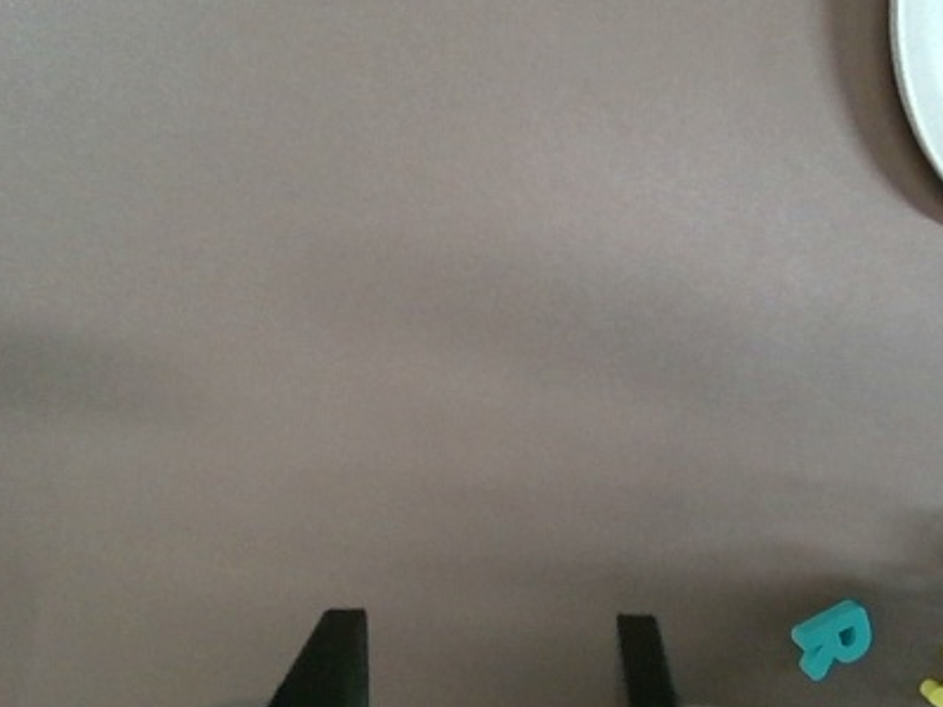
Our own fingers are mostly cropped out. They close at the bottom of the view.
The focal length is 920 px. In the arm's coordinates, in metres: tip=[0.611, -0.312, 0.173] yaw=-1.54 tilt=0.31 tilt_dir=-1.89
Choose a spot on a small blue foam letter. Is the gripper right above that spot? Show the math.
Small blue foam letter: at (840, 634)
Where the gripper would land: (376, 427)
Gap right in the picture: about 0.200 m
Gap up in the picture: about -0.118 m
Picture right, in the arm's axes = (cos(yaw), sin(yaw)) = (cos(-1.54), sin(-1.54)) = (0.031, -1.000)
Picture up, in the arm's axes = (-sin(yaw), cos(yaw)) = (1.000, 0.031)
Move = gap right * picture right + gap up * picture up = 0.200 * (0.031, -1.000) + (-0.118) * (1.000, 0.031) = (-0.112, -0.204) m
Goal = tip + move = (0.611, -0.312) + (-0.112, -0.204) = (0.499, -0.516) m
Length of the move = sqrt((-0.112)^2 + (-0.204)^2) = 0.233 m
Lined up (within 0.02 m)? 0.233 >= 0.02, so no
